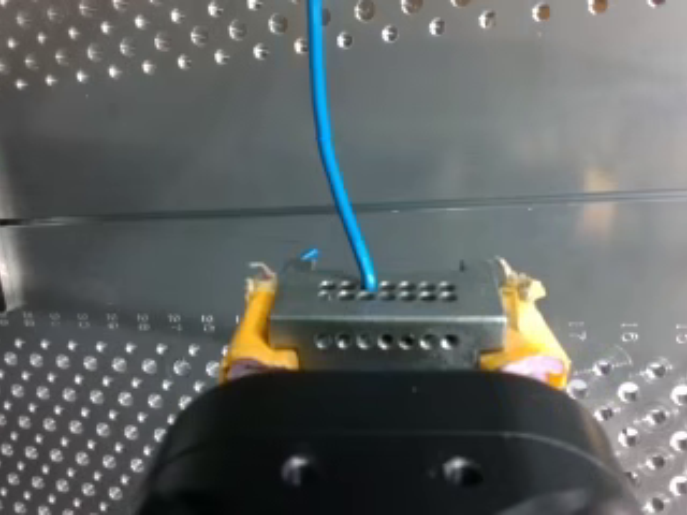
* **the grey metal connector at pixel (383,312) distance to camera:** 4.6 inches
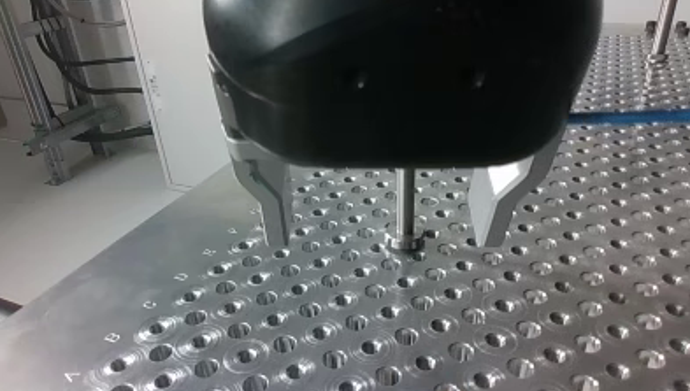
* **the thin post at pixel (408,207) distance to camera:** 9.5 inches
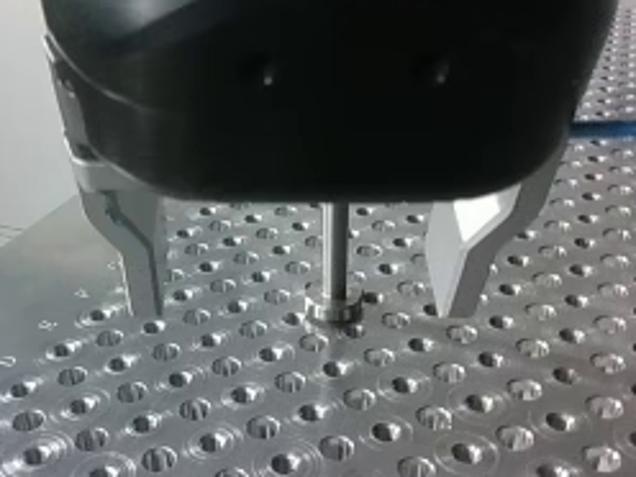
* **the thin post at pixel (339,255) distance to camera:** 9.5 inches
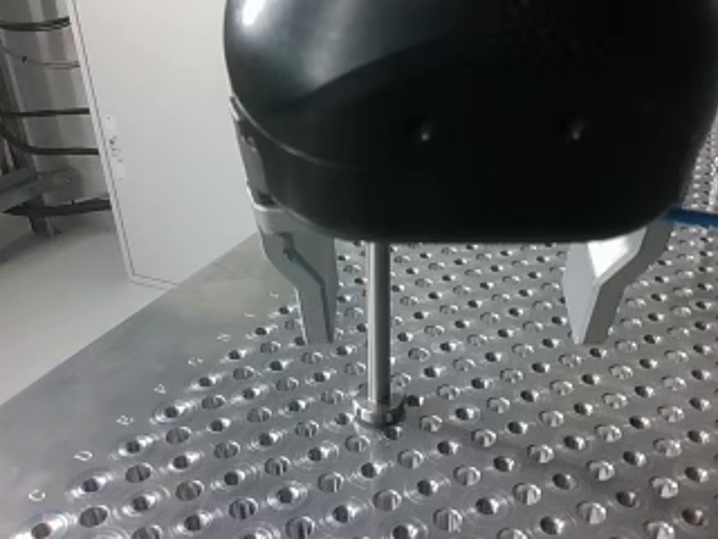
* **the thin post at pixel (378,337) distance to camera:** 9.3 inches
